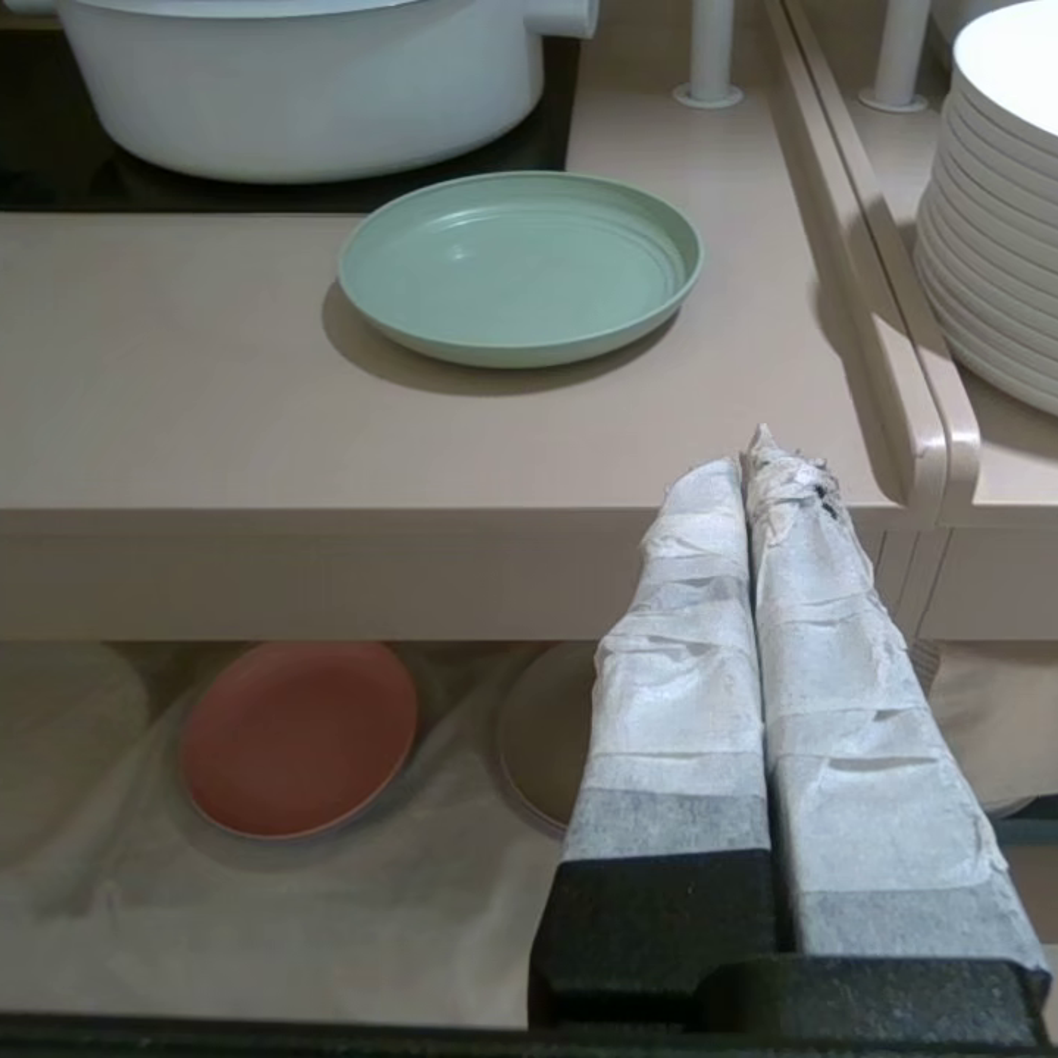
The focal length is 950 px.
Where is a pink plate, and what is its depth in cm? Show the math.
Pixel: (300, 739)
Endpoints: (181, 740), (415, 740)
Apparent size = 415 - 181 = 234 px
Physical size ≈ 19.5 cm
Depth = focal length * physical size / apparent size = 950 * 19.5 / 234 = 79.2 cm
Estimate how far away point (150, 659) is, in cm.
85.4
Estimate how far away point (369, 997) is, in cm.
72.9
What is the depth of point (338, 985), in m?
0.730
